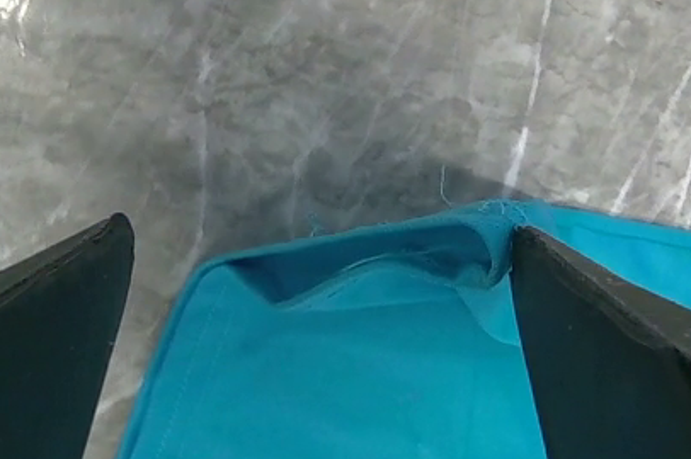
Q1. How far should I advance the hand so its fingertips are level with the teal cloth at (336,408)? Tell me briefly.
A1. 10 millimetres forward.

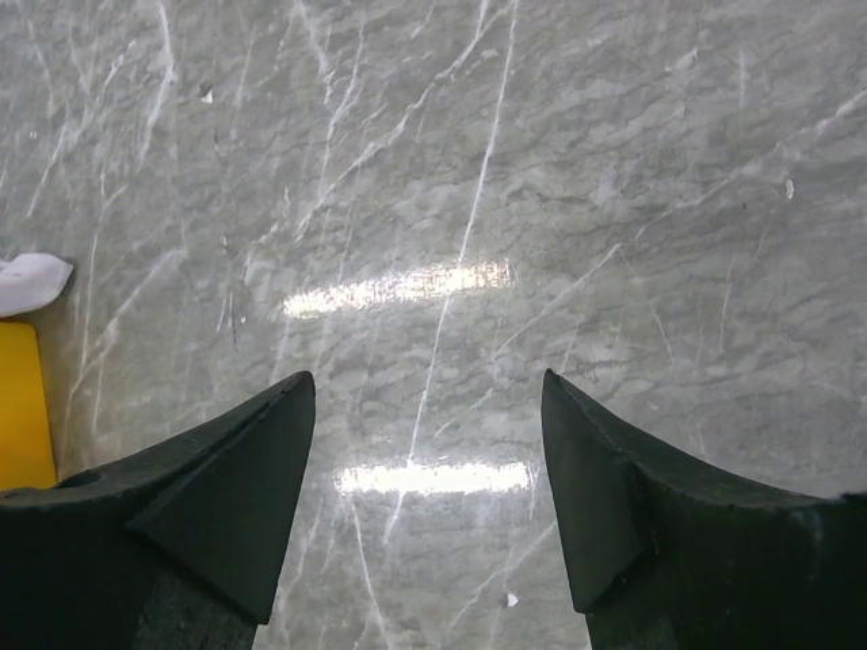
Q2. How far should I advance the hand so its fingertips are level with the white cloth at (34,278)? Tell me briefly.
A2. 197 millimetres forward.

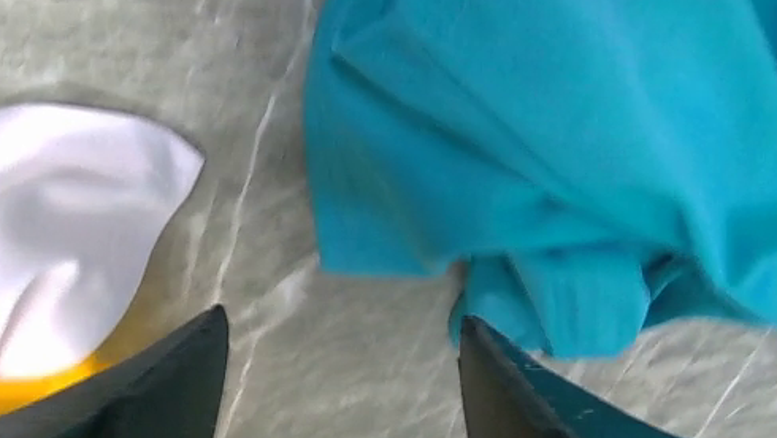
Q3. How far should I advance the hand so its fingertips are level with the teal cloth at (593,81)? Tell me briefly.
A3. 73 millimetres forward.

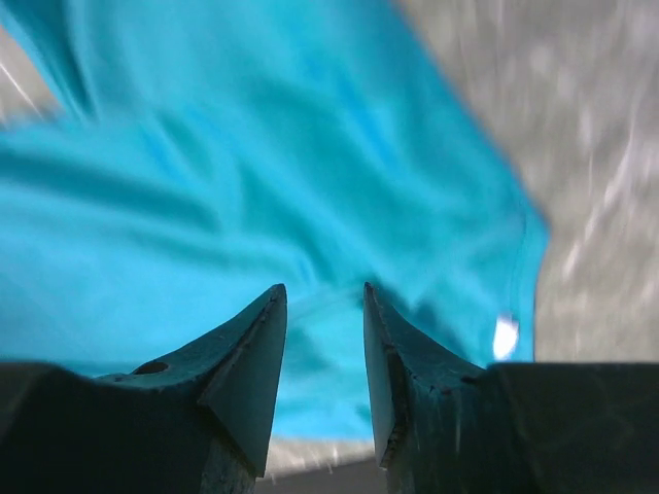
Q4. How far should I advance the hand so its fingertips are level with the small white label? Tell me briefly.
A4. 50 millimetres forward.

